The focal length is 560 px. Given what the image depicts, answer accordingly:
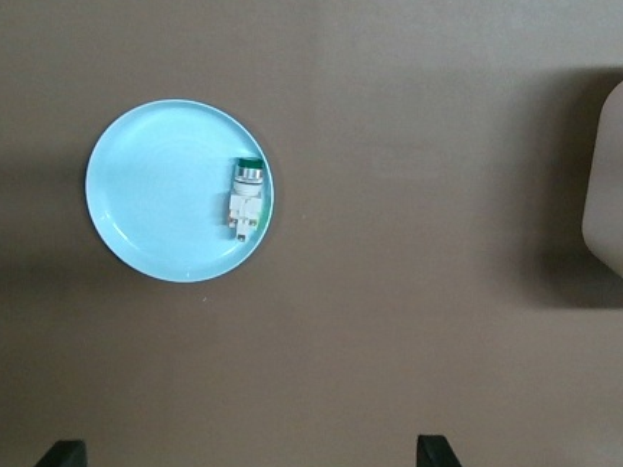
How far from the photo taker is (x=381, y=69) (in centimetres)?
54.4

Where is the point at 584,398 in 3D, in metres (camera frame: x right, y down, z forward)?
(0.323, 0.195, 0.667)

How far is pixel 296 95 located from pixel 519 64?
22.0 centimetres

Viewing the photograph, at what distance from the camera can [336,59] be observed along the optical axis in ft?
1.77

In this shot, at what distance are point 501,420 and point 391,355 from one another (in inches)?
6.41

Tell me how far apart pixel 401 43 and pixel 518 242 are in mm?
244

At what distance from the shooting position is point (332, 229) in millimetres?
588

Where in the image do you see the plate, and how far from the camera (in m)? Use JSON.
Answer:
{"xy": [153, 198], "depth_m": 0.561}

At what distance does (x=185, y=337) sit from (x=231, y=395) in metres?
0.09

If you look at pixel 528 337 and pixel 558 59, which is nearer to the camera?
pixel 558 59

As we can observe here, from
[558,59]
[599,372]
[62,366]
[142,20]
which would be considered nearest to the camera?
[142,20]

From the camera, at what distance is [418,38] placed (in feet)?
1.76

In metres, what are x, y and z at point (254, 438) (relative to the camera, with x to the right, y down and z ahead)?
(-0.068, 0.244, 0.657)

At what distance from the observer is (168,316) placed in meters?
0.60

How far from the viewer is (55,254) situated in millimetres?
577

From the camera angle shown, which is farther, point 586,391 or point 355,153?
point 586,391

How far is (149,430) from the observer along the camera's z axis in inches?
25.41

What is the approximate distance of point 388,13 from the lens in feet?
1.74
